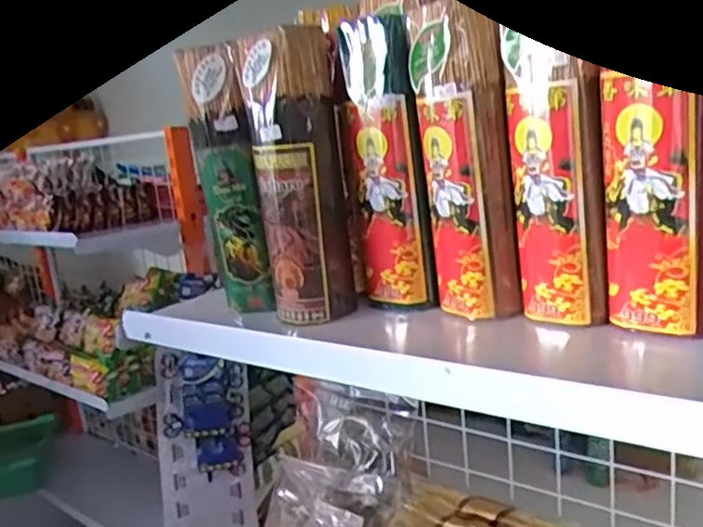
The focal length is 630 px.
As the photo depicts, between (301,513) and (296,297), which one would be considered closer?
(296,297)

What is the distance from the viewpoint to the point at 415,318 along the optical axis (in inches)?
25.20

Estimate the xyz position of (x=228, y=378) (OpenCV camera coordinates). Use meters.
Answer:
(-0.312, 0.292, 1.614)

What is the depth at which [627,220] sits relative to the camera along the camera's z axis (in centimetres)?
48.8

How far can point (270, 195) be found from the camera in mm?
612

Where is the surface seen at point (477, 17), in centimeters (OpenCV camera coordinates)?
(10.7, -20.8, 53.4)

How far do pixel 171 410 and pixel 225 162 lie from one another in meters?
1.117

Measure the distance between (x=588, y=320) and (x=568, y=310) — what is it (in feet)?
0.058

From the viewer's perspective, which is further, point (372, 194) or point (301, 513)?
point (301, 513)

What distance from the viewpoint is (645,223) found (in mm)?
477

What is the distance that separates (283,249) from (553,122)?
27.2 centimetres

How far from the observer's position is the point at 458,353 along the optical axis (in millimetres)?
604

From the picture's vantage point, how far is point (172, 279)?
1.668 meters

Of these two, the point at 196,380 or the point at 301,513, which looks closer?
the point at 301,513

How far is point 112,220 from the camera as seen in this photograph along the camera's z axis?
5.449ft

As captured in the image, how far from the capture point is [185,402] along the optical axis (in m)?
1.574

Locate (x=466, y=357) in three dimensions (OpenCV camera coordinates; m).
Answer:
(0.109, 0.089, 0.600)

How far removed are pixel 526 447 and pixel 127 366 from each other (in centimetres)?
110.6

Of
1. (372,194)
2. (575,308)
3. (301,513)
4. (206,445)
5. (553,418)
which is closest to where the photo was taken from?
(553,418)

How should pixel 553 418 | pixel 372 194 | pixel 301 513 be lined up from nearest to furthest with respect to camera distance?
pixel 553 418 < pixel 372 194 < pixel 301 513

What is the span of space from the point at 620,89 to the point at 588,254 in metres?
0.132

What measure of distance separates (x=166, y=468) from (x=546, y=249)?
135.5 centimetres

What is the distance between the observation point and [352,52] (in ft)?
1.988
